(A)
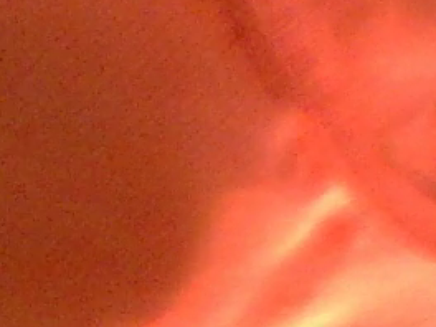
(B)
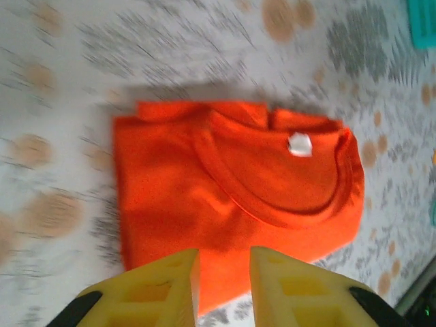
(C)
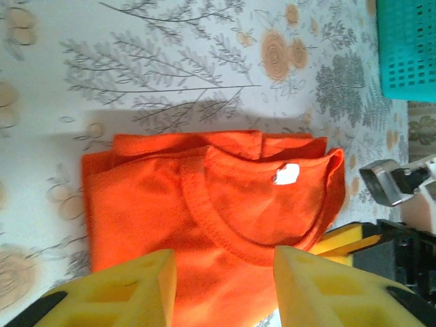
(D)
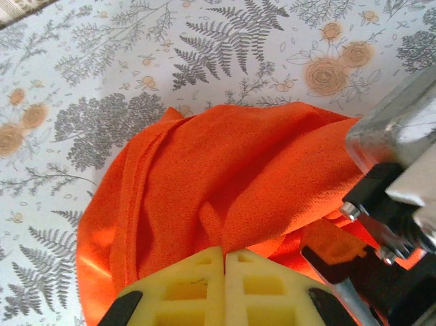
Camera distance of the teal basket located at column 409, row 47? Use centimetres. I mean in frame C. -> Approx. 39.8 cm.
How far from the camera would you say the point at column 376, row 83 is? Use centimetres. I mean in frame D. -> Approx. 27.0 cm.
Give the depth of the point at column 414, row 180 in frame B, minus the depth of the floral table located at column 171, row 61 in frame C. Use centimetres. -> 27.3 cm.
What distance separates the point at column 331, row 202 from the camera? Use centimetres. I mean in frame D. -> Approx. 11.1 cm.
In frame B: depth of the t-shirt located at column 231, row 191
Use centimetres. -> Approx. 18.7 cm.
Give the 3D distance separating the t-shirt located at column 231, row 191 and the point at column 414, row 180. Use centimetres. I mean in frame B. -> Approx. 41.5 cm.
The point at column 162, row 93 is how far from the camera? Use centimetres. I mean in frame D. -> Approx. 29.6 cm.
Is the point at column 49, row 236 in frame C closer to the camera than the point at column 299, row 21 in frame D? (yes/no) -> Yes.
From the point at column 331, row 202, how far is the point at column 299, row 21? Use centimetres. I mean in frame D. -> Approx. 26.0 cm.
